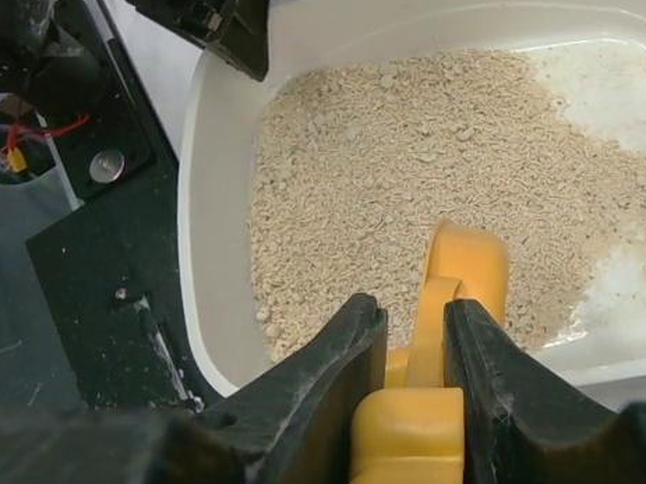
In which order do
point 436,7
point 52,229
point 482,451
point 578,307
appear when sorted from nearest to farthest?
point 482,451 < point 578,307 < point 436,7 < point 52,229

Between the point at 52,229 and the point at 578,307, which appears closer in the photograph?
the point at 578,307

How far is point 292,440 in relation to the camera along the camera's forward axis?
0.218 ft

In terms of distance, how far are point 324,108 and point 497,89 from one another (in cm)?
12.9

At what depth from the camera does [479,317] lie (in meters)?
0.124

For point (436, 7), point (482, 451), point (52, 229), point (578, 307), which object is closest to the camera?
point (482, 451)

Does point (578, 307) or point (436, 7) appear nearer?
point (578, 307)

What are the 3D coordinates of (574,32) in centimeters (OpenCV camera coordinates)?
(18.4, -15.4, 41.8)

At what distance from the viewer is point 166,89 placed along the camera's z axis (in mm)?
530

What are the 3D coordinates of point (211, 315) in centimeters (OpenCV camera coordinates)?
(-6.5, 4.4, 37.9)

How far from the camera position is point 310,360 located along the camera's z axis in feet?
0.340

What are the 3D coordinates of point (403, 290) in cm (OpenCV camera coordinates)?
(5.5, 3.3, 40.5)

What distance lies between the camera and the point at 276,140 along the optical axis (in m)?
0.460

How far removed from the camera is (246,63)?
0.415 metres

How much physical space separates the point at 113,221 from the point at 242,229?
0.123m

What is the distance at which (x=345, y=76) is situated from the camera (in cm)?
46.2

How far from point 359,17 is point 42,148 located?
29.0 cm

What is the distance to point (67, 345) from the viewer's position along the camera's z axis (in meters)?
0.483

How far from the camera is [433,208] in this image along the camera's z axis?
1.357 feet

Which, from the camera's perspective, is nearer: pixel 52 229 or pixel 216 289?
pixel 216 289

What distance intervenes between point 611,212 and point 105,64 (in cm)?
42.4

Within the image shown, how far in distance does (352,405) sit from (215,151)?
0.350 metres
